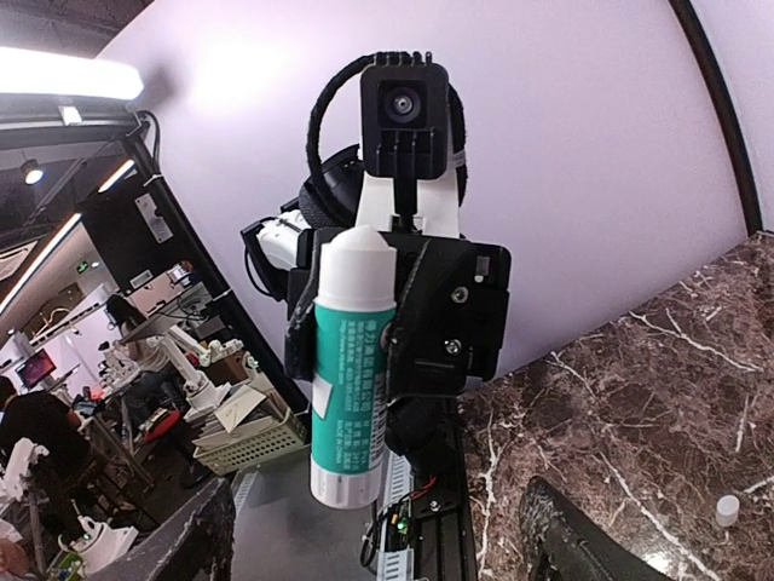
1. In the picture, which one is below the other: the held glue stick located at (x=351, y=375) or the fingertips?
The fingertips.
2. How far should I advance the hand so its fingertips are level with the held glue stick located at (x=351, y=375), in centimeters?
2.7 centimeters.
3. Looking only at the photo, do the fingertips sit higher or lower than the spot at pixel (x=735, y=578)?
Higher.
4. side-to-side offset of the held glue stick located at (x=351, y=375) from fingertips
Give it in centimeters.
Left: 0.7 centimeters.
